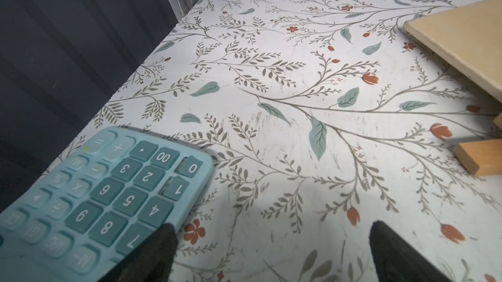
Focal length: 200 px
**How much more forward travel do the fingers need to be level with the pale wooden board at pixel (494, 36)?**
13.5 centimetres

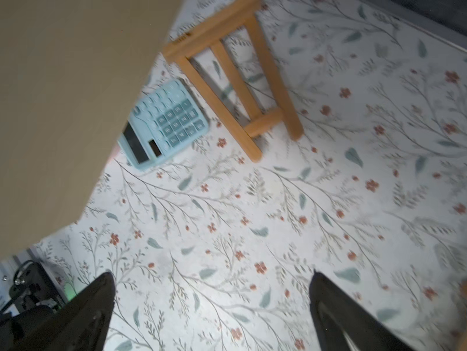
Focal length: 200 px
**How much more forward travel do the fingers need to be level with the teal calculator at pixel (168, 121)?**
28.5 centimetres

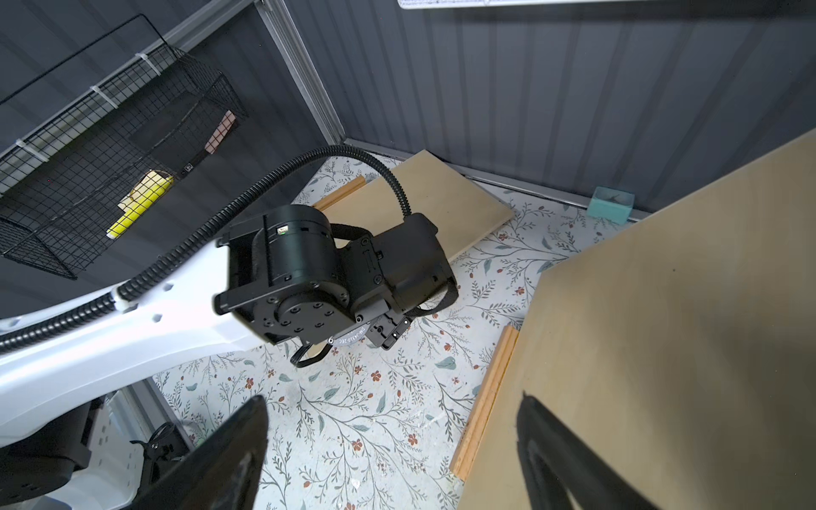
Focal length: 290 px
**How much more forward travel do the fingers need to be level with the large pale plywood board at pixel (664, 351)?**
9.1 centimetres

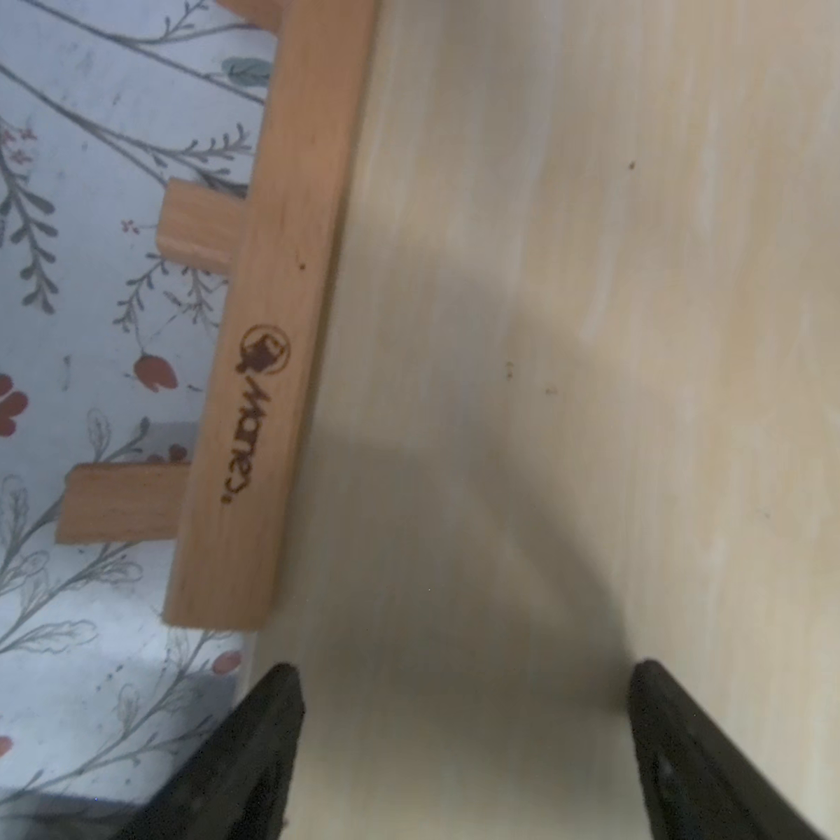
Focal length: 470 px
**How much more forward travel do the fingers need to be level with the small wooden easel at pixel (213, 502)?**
1.5 centimetres

